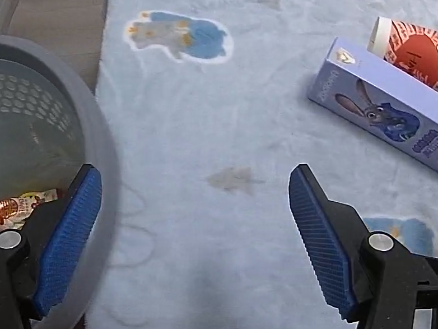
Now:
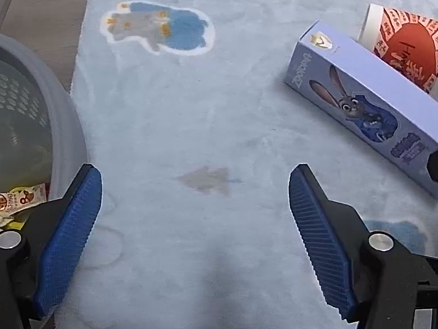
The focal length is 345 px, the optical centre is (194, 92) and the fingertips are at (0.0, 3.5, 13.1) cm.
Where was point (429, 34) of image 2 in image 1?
[434, 45]
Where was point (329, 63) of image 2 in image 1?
[356, 77]
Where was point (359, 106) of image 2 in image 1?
[384, 113]
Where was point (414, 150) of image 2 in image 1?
[434, 144]
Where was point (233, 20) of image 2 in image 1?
[250, 31]
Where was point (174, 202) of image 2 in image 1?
[202, 201]
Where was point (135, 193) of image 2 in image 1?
[164, 193]
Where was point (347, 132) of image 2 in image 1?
[367, 135]
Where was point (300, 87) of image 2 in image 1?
[325, 100]
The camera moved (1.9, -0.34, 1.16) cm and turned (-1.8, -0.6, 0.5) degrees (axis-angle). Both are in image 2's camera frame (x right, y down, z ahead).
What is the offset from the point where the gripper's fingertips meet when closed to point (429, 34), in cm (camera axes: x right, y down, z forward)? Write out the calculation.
Match in image 1: (434, 45)
Lens distortion: too large to triangulate
Depth by eye ≈ 19.8 cm
Right of the camera ≈ 16.4 cm
Down from the camera ≈ -4.1 cm
From the fingertips = (right, down, depth) - fingertips = (16.4, -4.1, 19.8) - (0.0, 3.5, 13.1) = (16.4, -7.6, 6.7) cm
Between the fingers? no
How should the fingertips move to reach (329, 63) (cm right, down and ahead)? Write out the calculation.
Match in image 1: (356, 77)
Lens distortion: too large to triangulate
Depth by eye ≈ 20.1 cm
Right of the camera ≈ 8.3 cm
Down from the camera ≈ -1.8 cm
From the fingertips = (right, down, depth) - fingertips = (8.3, -1.8, 20.1) - (0.0, 3.5, 13.1) = (8.3, -5.3, 7.0) cm
Between the fingers? no
